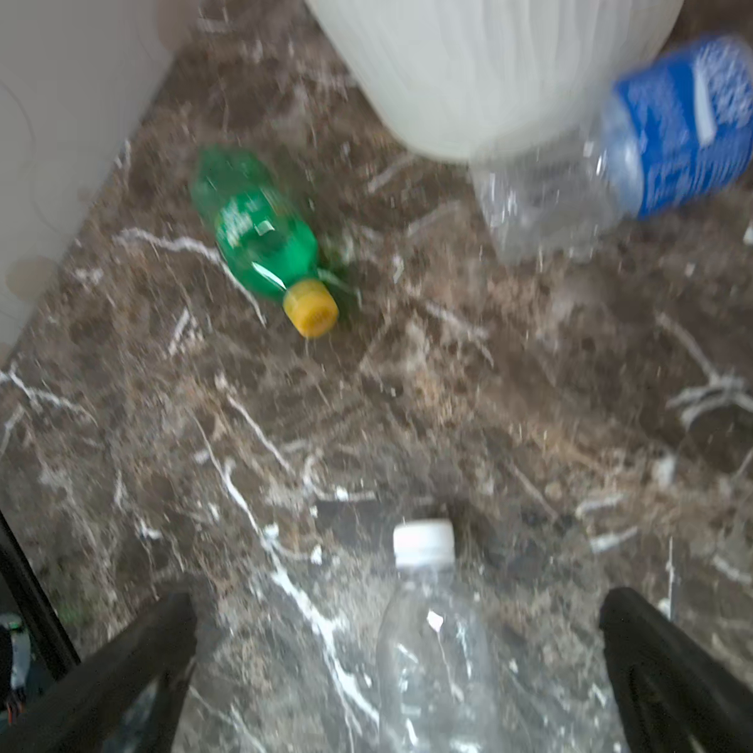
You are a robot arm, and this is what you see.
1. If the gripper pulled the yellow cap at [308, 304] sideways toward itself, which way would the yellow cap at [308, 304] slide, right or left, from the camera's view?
right
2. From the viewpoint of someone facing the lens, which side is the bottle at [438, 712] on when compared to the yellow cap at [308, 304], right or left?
left
